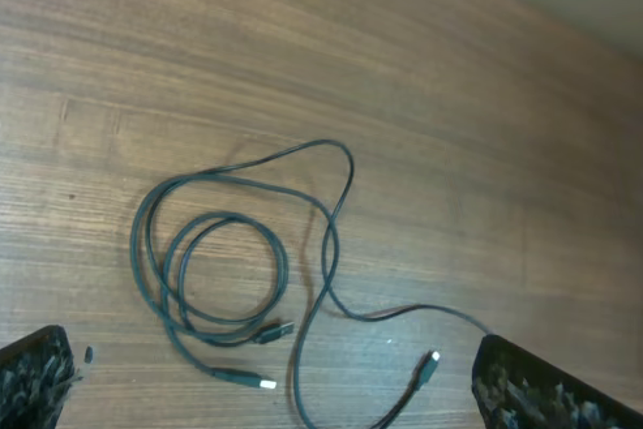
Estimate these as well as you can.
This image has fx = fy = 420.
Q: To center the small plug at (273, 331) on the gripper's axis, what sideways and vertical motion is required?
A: left 0.2 inches, down 6.3 inches
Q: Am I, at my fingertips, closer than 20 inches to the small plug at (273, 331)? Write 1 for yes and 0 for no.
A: 1
